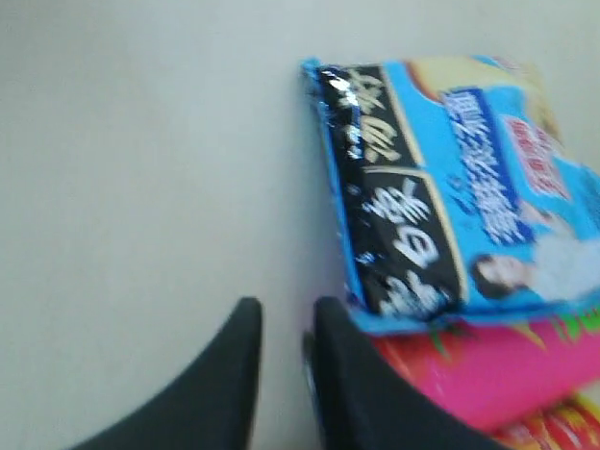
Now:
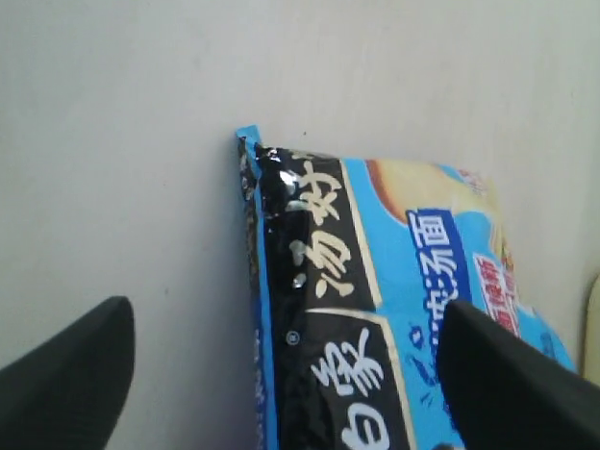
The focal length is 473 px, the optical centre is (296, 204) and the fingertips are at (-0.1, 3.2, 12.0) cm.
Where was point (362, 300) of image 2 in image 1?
[406, 161]
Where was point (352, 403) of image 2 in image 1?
[403, 227]
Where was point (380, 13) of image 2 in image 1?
out of view
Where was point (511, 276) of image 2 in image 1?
[548, 134]
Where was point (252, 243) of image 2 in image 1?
[320, 137]
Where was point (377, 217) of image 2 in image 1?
[415, 102]
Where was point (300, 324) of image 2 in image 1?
[358, 180]
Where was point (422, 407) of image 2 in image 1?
[463, 229]
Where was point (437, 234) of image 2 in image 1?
[469, 106]
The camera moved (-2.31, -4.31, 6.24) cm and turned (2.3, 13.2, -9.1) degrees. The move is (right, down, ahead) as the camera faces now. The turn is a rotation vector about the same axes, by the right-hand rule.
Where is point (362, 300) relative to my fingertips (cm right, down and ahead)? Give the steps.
In image 1: (406, 161)
Lens distortion: small
Corrected for the turn = (406, 161) rotated by (-2.3, -13.2, 9.1) degrees = (299, 190)
Disparity in y = 190 - 300 = -110 px
Pixels from centre = 190 - 204 = -14 px
Depth = (focal length × move down - pixels from centre × move ahead) / disparity = (473 × (-4.31) - (-14) × 6.24) / (-110) = (-2038.63 - (-87.36)) / (-110) = -1951.27 / (-110) = 17.7 cm
Right of the camera = (x - centre x) × depth / focal length = (362 - 296) × 17.7 / 473 = 2.5 cm
Down from the camera = (y - centre y) × depth / focal length = (300 - 204) × 17.7 / 473 = 3.6 cm
From the fingertips = (right, down, depth) - fingertips = (2.5, 3.6, 17.7) - (-0.1, 3.2, 12.0) = (2.6, 0.4, 5.7) cm
Would closing now pinch that exact spot? no
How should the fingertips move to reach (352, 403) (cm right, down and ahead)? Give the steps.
In image 1: (403, 227)
Lens distortion: small
Corrected for the turn = (403, 227) rotated by (-2.3, -13.2, 9.1) degrees = (287, 253)
Disparity in y = 253 - 403 = -150 px
Pixels from centre = 253 - 204 = 49 px
Depth = (focal length × move down - pixels from centre × move ahead) / disparity = (473 × (-4.31) - 49 × 6.24) / (-150) = (-2038.63 - 305.76) / (-150) = -2344.39 / (-150) = 15.6 cm
Right of the camera = (x - centre x) × depth / focal length = (352 - 296) × 15.6 / 473 = 1.8 cm
Down from the camera = (y - centre y) × depth / focal length = (403 - 204) × 15.6 / 473 = 6.6 cm
From the fingertips = (right, down, depth) - fingertips = (1.8, 6.6, 15.6) - (-0.1, 3.2, 12.0) = (1.9, 3.4, 3.6) cm
Would closing now pinch that exact spot? no
